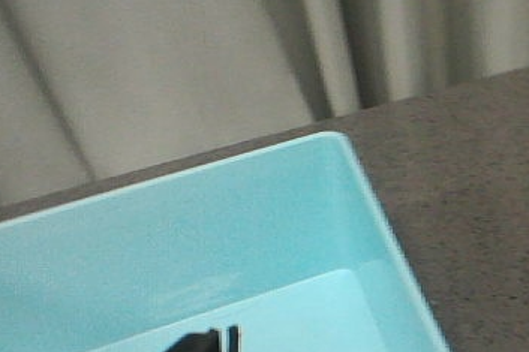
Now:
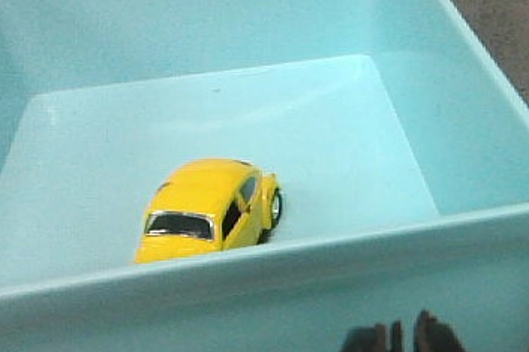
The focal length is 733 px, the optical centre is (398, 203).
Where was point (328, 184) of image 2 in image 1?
out of view
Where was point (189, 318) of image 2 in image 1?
out of view
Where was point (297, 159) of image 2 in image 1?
out of view
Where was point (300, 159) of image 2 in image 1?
out of view
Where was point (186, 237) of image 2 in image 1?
out of view
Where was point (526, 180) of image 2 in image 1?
out of view
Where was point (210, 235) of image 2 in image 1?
out of view
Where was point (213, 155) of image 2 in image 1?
out of view
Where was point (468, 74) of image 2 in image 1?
out of view
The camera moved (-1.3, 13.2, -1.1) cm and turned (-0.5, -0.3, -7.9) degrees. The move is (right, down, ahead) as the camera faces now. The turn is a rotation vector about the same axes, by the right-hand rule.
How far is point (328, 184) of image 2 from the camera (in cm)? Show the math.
In image 1: out of view, so can't triangulate
Depth by eye ≈ 37.8 cm
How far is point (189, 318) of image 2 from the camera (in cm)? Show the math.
In image 1: out of view, so can't triangulate
Depth by eye ≈ 19.7 cm
